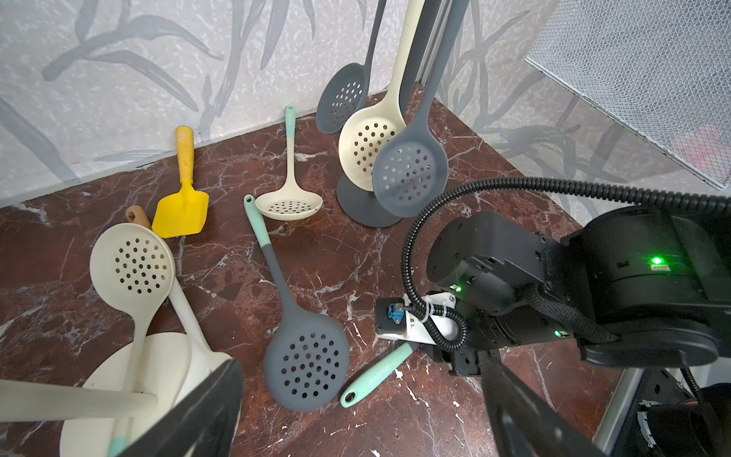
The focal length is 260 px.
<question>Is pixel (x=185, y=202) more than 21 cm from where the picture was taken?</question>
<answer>yes</answer>
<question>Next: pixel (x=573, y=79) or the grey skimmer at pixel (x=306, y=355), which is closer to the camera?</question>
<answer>grey skimmer at pixel (x=306, y=355)</answer>
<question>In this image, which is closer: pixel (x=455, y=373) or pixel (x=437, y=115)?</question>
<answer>pixel (x=455, y=373)</answer>
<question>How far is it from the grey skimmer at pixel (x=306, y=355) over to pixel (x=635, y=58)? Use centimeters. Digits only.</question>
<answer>67.7</answer>
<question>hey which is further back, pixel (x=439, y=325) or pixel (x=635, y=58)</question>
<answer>pixel (x=635, y=58)</answer>
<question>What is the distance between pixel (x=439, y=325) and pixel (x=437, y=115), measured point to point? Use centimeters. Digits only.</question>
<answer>56.4</answer>
